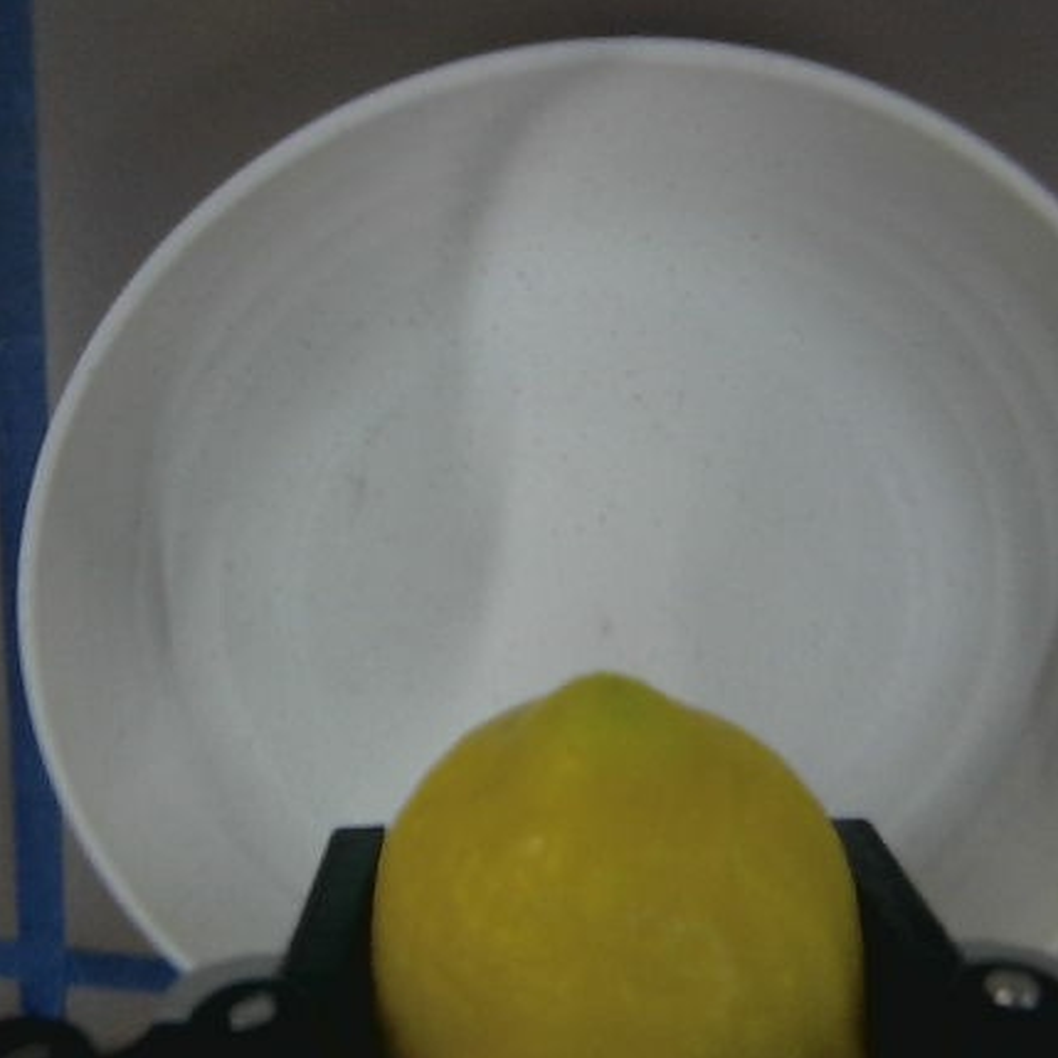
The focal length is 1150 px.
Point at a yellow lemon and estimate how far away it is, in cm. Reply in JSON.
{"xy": [615, 881], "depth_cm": 12.6}
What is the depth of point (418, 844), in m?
0.14
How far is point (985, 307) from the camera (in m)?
0.19
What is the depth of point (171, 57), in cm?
18.8
